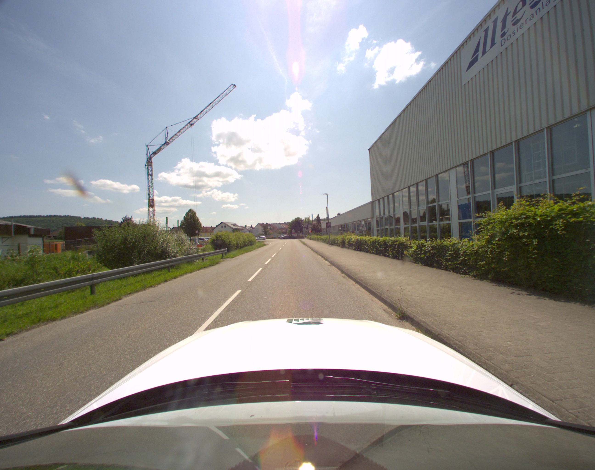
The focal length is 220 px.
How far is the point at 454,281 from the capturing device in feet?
18.3

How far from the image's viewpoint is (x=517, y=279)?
485cm

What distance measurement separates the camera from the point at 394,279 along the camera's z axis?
20.9 ft

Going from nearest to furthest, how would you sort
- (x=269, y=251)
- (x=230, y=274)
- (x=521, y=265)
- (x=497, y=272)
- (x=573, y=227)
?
(x=573, y=227), (x=521, y=265), (x=497, y=272), (x=230, y=274), (x=269, y=251)

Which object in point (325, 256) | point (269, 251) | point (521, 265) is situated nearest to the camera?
point (521, 265)

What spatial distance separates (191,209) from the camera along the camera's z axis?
236 ft

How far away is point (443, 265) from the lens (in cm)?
717

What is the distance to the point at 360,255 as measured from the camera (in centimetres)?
1316

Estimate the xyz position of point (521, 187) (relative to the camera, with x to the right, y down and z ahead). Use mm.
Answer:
(7454, -1560, 7561)

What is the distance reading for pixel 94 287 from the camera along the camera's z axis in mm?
6547

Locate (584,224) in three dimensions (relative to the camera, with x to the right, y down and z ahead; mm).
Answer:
(4700, -147, 3704)

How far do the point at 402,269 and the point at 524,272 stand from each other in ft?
10.9

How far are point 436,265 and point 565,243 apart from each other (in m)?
4.04

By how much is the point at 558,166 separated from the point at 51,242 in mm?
78192

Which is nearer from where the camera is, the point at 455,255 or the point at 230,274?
the point at 455,255

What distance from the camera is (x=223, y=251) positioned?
18385 millimetres

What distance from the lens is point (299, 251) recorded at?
20.7m

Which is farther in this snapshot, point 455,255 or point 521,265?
point 455,255

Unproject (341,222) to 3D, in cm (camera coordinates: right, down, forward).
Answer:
(616, -178, 3457)

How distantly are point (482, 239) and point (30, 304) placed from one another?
35.7 feet

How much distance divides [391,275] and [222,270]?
768 centimetres

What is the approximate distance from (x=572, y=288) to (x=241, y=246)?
30.2 m

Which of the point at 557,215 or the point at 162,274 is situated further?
the point at 162,274
